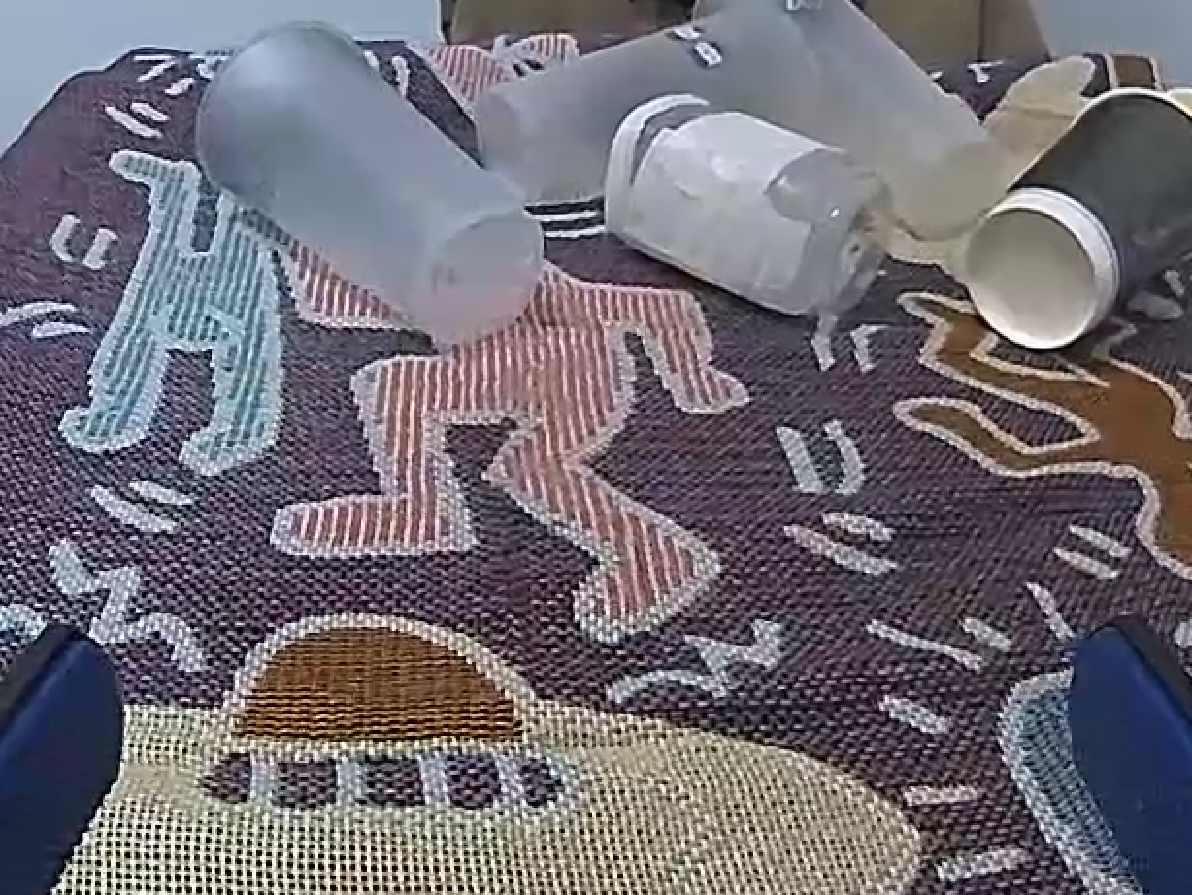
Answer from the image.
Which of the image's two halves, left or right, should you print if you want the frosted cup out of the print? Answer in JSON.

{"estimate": "right"}

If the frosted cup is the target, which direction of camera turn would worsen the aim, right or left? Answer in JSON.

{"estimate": "right"}

